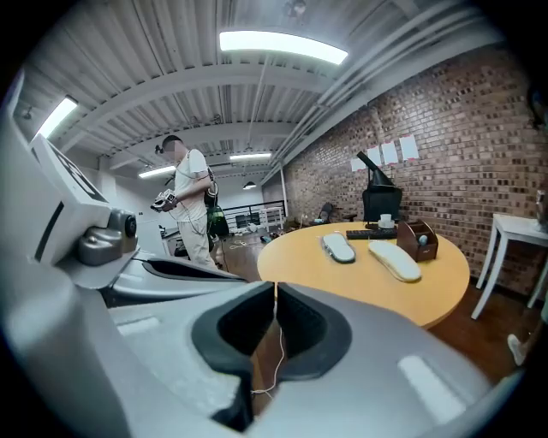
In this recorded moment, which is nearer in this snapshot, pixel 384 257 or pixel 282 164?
pixel 384 257

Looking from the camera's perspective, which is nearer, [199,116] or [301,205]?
[199,116]

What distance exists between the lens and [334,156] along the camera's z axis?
7.893ft

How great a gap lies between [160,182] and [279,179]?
514.1 cm

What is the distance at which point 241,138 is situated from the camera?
2741 mm

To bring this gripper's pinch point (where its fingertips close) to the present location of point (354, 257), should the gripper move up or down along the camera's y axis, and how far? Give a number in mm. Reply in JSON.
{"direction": "down", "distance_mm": 98}

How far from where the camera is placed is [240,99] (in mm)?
1876

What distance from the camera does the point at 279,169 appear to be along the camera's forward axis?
5.16m

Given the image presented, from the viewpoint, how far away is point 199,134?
2390 millimetres

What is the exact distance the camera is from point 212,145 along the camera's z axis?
341.2 cm

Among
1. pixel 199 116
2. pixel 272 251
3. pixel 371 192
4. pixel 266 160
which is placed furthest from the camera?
pixel 266 160

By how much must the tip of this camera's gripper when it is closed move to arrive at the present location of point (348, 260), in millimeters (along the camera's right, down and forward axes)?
(274, 106, 317)

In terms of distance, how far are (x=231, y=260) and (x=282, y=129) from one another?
3317 mm

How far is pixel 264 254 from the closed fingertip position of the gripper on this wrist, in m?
0.56

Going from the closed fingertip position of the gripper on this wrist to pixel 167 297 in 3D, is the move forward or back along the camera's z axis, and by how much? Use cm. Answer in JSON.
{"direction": "back", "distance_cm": 4.9}

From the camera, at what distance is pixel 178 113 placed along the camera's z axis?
1720mm

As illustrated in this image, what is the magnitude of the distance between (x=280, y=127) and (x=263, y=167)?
242.1 centimetres

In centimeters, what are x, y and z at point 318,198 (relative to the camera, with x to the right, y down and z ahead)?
(112.1, -51.2, 325.9)

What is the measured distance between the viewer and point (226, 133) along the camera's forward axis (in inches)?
101.15

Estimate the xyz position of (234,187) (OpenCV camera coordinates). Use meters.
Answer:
(-1.726, -1.248, 5.171)

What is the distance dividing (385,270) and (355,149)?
230.6 cm

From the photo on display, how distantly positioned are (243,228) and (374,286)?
179.48 inches

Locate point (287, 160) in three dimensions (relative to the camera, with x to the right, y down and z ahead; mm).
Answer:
(444, -2141, 4564)

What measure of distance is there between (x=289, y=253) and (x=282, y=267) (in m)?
0.13

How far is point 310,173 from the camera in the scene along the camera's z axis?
132.55 inches

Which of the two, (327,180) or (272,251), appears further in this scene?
(327,180)

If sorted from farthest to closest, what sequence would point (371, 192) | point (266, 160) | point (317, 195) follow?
point (266, 160)
point (317, 195)
point (371, 192)
